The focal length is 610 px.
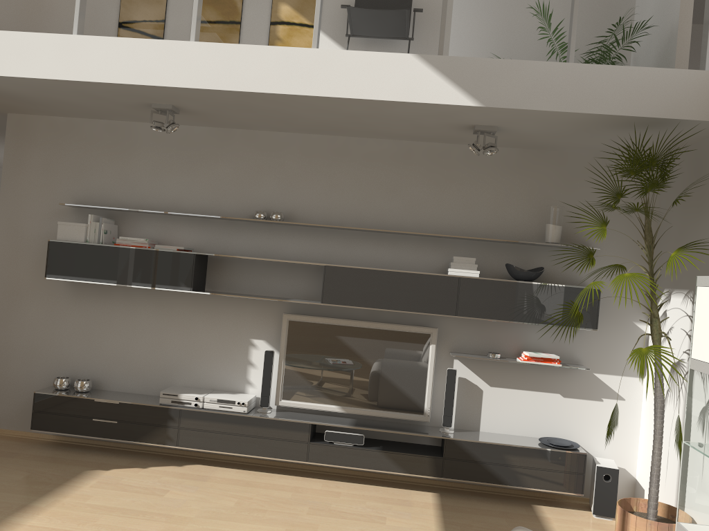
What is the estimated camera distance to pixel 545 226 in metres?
4.70

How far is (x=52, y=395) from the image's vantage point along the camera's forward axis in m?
4.81

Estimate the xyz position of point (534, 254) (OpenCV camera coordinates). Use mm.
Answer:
(1403, -89, 4794)

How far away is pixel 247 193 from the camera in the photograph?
500 cm

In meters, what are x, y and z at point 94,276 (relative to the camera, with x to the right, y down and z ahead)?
(-2.03, 0.09, 4.79)

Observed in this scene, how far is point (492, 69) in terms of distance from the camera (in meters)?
3.76

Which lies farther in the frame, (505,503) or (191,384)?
(191,384)

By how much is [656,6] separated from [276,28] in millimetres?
3258

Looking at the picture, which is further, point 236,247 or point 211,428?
point 236,247

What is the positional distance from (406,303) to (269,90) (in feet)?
5.95

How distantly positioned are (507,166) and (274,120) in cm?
184

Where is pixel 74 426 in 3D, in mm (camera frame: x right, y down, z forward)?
(-2182, 1254, 4784)

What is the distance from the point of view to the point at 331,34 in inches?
196

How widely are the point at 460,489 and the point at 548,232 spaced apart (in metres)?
2.10

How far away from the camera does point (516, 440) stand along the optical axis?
462cm

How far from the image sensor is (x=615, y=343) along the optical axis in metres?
4.73

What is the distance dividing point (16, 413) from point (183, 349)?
5.04 ft

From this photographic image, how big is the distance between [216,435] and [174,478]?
42cm

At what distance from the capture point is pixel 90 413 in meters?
4.77

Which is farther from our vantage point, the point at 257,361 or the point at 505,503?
the point at 257,361

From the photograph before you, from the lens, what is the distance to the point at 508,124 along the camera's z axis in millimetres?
4131
